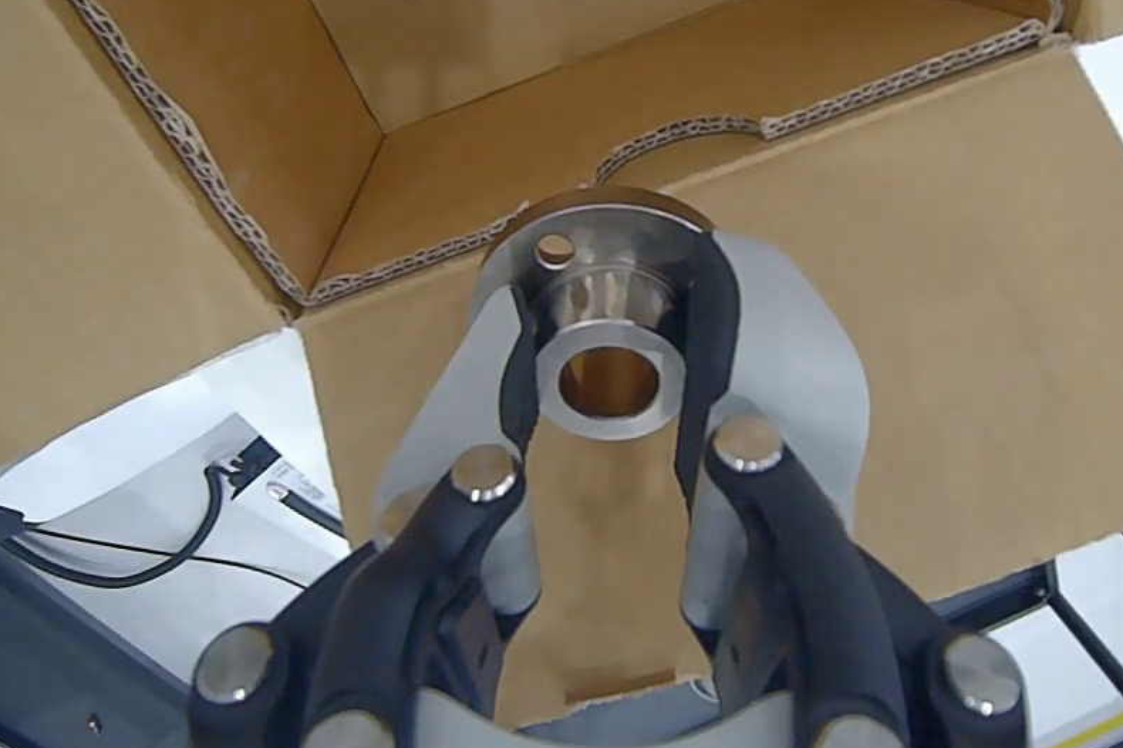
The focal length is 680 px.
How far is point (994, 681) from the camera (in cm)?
6.6
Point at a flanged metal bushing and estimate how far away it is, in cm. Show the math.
Pixel: (602, 400)
Endpoints: (565, 428), (604, 188)
Apparent size = sqrt((604 - 565)**2 + (428 - 188)**2) = 243 px
Real size ~ 4.6 cm
Distance = focal length * real size / apparent size = 680 * 4.6 / 243 = 12.9 cm
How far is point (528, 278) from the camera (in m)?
0.126
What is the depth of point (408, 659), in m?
0.068
